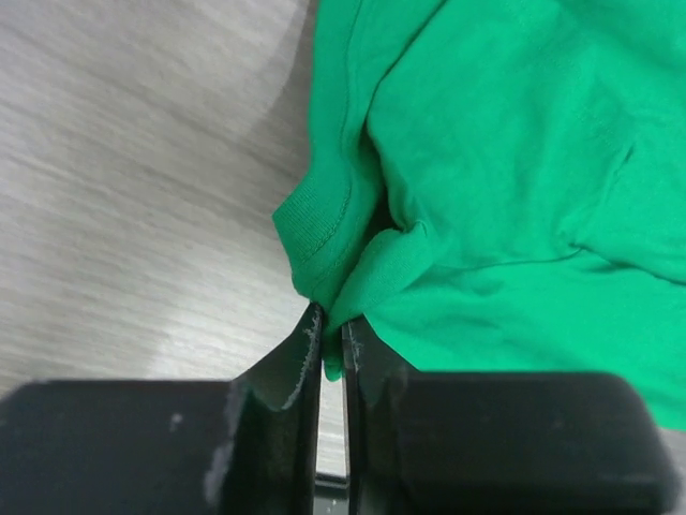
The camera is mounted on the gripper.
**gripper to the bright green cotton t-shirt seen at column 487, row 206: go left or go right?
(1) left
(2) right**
2

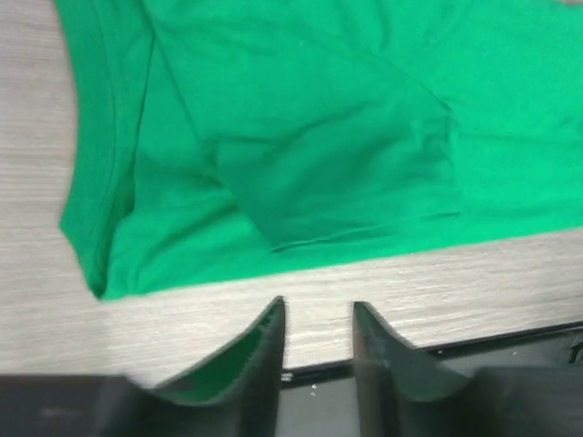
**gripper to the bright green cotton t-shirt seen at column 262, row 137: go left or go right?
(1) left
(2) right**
1

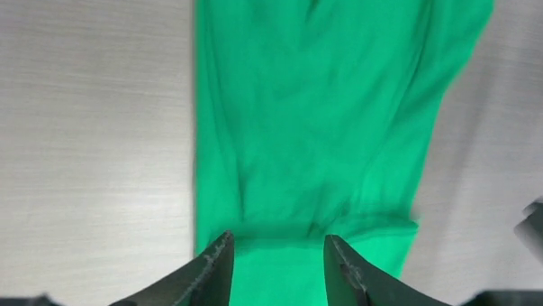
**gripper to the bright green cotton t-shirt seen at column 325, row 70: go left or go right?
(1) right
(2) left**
1

